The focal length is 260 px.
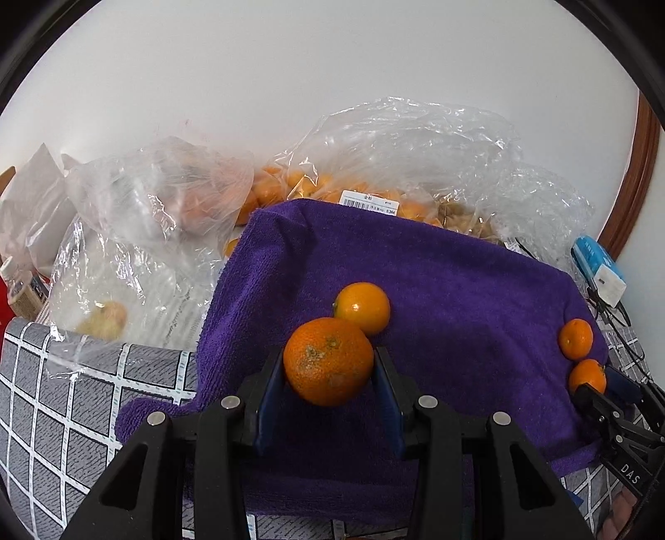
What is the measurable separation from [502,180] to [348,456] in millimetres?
343

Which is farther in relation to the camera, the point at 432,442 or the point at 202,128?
the point at 202,128

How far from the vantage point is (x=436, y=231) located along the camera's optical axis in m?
0.211

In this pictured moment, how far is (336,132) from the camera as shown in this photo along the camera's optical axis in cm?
23.1

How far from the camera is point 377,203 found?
0.233m

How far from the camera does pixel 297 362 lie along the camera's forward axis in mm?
99

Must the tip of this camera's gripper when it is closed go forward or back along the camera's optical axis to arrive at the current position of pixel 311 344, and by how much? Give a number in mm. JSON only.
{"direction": "back", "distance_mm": 28}

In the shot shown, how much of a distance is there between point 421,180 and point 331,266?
165mm

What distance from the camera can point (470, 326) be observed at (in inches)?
6.98

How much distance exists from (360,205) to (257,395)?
0.199 meters

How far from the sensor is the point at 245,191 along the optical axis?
20.1cm

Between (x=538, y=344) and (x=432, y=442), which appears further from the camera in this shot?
(x=538, y=344)

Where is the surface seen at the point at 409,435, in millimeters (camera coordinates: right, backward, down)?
(25, -66, 45)

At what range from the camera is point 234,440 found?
62mm

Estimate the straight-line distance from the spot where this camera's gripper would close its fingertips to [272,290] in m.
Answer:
0.048

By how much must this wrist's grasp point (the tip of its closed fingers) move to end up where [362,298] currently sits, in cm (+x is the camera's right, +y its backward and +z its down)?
(1.9, -1.6, -2.9)

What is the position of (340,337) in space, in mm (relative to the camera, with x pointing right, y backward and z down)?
(5, -105, 21)

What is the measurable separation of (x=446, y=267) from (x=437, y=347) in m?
0.090

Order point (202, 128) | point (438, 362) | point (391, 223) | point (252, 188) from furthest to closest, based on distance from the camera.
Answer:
point (202, 128) → point (252, 188) → point (391, 223) → point (438, 362)

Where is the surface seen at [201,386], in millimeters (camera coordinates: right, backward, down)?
(-52, -91, 40)

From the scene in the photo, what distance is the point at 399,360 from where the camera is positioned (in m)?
0.149

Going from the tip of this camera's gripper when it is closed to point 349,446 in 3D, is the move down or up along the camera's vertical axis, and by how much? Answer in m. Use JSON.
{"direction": "down", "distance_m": 0.043}

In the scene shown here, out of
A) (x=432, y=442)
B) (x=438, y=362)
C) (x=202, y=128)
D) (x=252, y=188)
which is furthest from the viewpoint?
(x=202, y=128)

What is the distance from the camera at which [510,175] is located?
25.1cm

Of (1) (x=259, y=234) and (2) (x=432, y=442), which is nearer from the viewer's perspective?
(2) (x=432, y=442)

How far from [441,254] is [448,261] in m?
0.011

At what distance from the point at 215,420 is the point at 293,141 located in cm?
32.0
